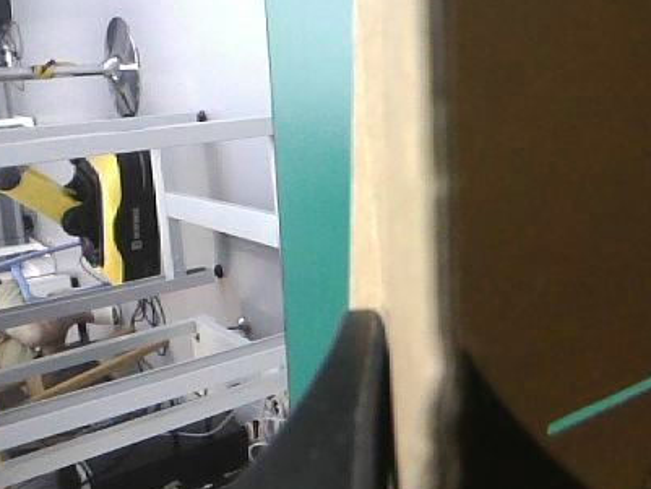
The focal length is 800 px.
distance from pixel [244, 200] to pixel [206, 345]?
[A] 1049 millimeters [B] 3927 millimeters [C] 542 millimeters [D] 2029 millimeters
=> C
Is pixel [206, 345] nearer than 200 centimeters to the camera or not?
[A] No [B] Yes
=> A
